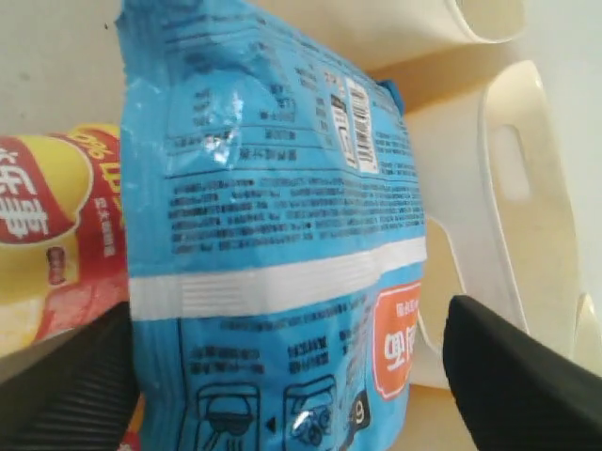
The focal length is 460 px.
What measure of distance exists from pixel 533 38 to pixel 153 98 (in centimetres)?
39.8

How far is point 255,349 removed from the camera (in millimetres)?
82

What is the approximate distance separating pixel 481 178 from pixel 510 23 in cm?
21.1

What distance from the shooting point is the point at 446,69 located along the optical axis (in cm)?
38.4

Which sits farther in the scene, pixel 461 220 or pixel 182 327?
pixel 461 220

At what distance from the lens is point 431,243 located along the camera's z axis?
22.6 centimetres

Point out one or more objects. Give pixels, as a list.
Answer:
- barcode (358, 122)
- blue packet (273, 168)

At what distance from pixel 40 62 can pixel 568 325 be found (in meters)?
0.34

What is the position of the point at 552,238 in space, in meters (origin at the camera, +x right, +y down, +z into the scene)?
(0.220, 0.028, 0.409)

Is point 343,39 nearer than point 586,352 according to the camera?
Yes

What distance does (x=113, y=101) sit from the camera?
22.7 centimetres

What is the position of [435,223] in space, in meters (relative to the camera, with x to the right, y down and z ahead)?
(0.065, 0.008, 0.222)

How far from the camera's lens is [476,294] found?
22.2 centimetres

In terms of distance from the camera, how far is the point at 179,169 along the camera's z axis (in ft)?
0.28

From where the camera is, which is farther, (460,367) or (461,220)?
(461,220)

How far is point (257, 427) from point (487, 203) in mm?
157

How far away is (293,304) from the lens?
84mm

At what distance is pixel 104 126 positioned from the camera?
166mm
